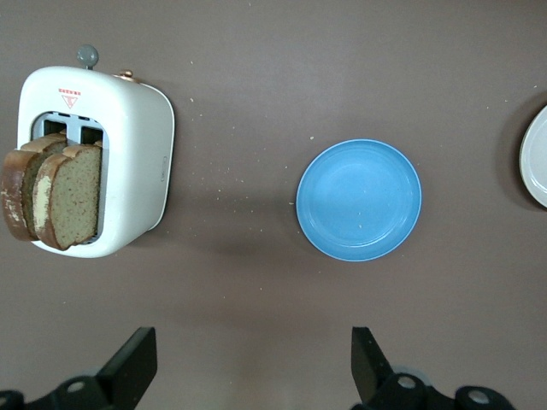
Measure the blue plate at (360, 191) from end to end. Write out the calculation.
Actual span: about 19.7 cm
Opposite edges: (297, 200), (420, 200)
Span in the image = 420 - 297 = 123 px
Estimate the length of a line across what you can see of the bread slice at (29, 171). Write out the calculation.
Actual span: about 10.3 cm
Opposite edges: (10, 232), (40, 137)
Span in the image = sqrt((40 - 10)^2 + (232 - 137)^2) = 100 px
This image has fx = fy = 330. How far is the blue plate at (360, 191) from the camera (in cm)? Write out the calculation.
Depth = focal length * actual span / span in the image = 330 * 19.7 / 123 = 52.9 cm
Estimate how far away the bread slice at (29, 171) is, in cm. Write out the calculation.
Depth = focal length * actual span / span in the image = 330 * 10.3 / 100 = 34.0 cm
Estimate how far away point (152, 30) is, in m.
0.49
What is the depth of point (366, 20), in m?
0.49
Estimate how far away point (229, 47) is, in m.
0.50
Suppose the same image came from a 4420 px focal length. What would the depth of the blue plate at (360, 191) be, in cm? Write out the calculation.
Depth = focal length * actual span / span in the image = 4420 * 19.7 / 123 = 707.9 cm
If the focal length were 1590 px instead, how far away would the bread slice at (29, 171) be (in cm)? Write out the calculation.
Depth = focal length * actual span / span in the image = 1590 * 10.3 / 100 = 163.8 cm
